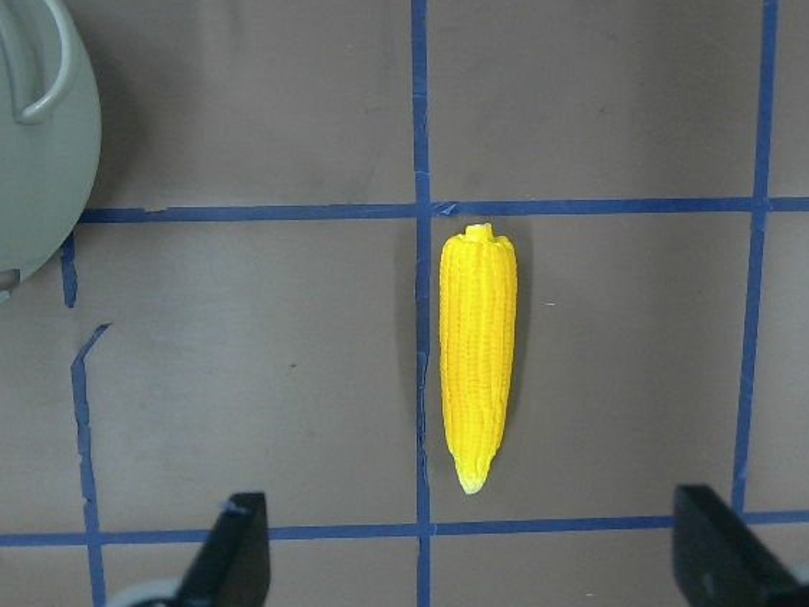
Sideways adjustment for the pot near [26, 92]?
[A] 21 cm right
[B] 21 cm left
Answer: B
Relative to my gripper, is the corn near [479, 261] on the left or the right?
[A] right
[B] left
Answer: A
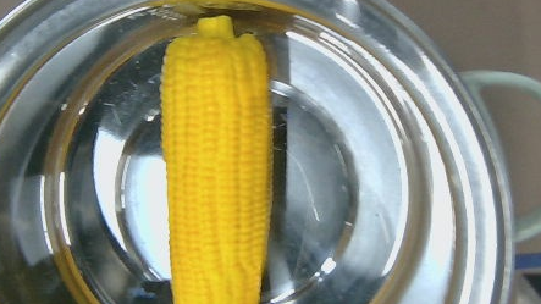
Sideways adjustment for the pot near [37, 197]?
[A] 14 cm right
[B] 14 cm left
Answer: B
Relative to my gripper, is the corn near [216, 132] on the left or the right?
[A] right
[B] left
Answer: B
